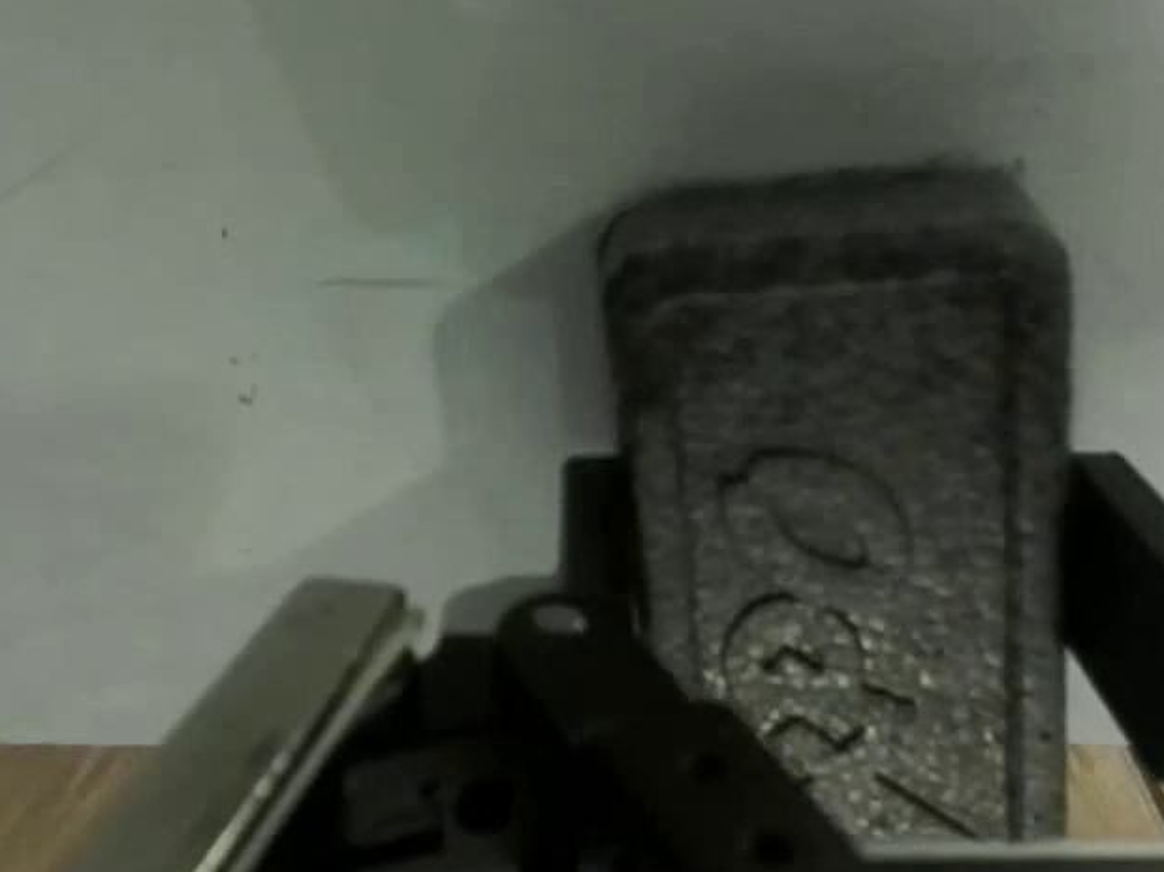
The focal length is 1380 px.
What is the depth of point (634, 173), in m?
0.173
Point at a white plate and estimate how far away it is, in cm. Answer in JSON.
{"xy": [29, 156], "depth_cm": 18.2}
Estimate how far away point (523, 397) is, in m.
0.183
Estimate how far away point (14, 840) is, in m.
0.622
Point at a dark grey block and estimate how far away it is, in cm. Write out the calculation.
Pixel: (850, 476)
Endpoints: (632, 504), (1061, 504)
Apparent size = 1061 - 632 = 429 px
Physical size: about 4.8 cm
Distance from the camera = focal length * physical size / apparent size = 1380 * 4.8 / 429 = 15.4 cm
